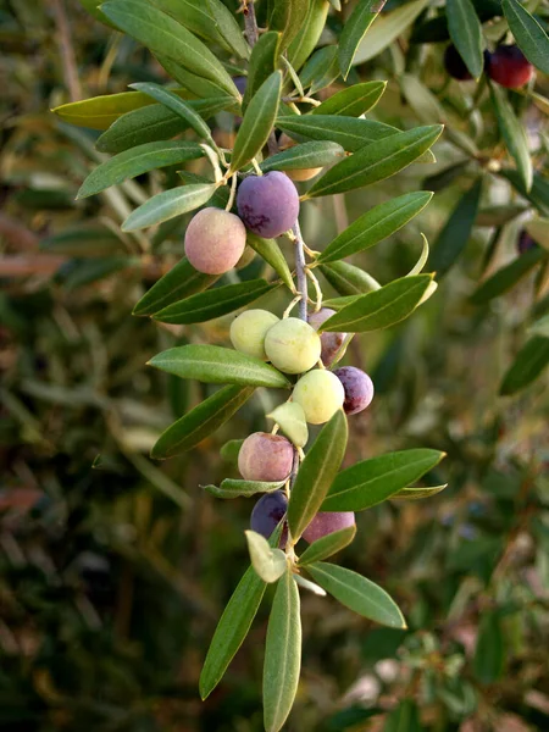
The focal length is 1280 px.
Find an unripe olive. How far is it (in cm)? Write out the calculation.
Position in the image: (215, 240)
Edges: (208, 273), (222, 210)
Size in the image = sqrt((222 - 208)**2 + (273 - 210)**2) = 65 px
Physical size ~ 1.8 cm
Depth = focal length * physical size / size in the image = 1280 * 1.8 / 65 = 35.4 cm
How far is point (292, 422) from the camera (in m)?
0.344
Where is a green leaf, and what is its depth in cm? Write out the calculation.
Position in the image: (233, 626)
Edges: (201, 697), (279, 527)
Size in the image = sqrt((279 - 201)**2 + (697 - 527)**2) = 187 px
Physical size ~ 5.3 cm
Depth = focal length * physical size / size in the image = 1280 * 5.3 / 187 = 36.3 cm
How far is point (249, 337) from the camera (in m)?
0.367
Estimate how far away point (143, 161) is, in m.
0.372
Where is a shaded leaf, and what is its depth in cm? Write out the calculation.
Position in the image: (218, 366)
Edges: (153, 356), (287, 378)
Size in the image = sqrt((287 - 153)**2 + (378 - 356)**2) = 136 px
Physical size ~ 3.8 cm
Depth = focal length * physical size / size in the image = 1280 * 3.8 / 136 = 35.8 cm
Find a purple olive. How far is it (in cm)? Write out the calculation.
Position in the image: (267, 204)
Edges: (261, 176), (275, 236)
Size in the image = sqrt((275 - 261)**2 + (236 - 176)**2) = 62 px
Physical size ~ 1.7 cm
Depth = focal length * physical size / size in the image = 1280 * 1.7 / 62 = 35.1 cm
